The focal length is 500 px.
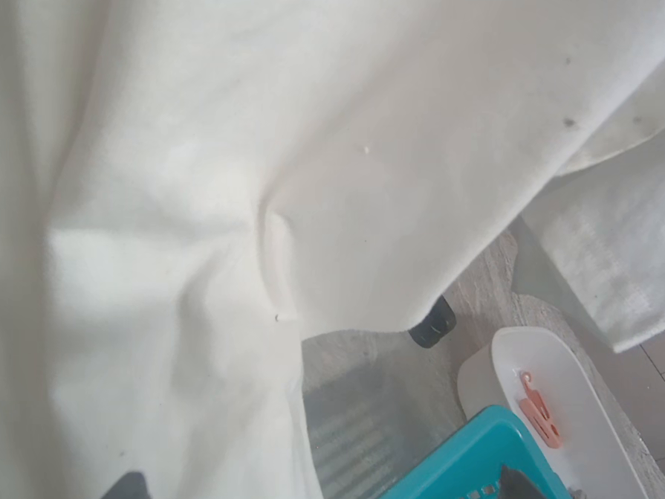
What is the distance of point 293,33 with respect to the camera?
0.329ft

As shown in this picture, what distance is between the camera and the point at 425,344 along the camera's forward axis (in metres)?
0.528

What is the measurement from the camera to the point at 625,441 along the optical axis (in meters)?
0.676

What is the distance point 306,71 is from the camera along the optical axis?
11.1 centimetres

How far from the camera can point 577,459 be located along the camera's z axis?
1.885ft

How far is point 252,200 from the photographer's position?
0.142 m

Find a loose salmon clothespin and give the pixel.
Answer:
(536, 419)

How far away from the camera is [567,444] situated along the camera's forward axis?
0.584 metres

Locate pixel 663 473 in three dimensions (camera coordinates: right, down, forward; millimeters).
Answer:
(482, 299, 760)

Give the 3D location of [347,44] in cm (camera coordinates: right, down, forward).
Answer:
(0.3, -4.2, 10.6)

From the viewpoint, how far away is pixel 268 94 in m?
0.113
